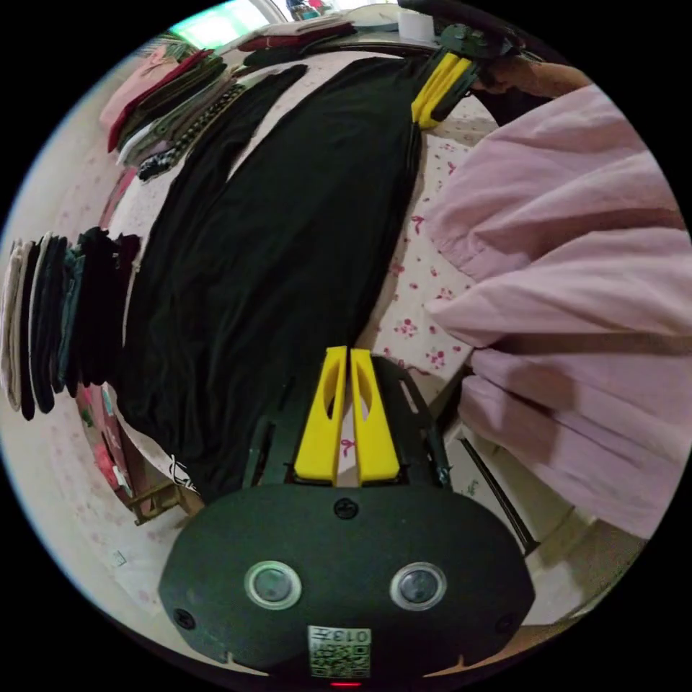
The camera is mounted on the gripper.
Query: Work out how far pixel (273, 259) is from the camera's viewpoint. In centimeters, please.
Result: 20.8 cm
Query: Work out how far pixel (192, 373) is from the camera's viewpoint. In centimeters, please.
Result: 24.1 cm
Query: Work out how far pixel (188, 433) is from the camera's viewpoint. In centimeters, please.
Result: 24.9 cm
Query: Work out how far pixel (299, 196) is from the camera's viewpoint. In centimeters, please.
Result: 19.8 cm
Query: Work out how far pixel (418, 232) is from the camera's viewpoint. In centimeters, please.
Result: 18.5 cm
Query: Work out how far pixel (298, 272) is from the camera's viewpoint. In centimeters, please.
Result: 20.3 cm
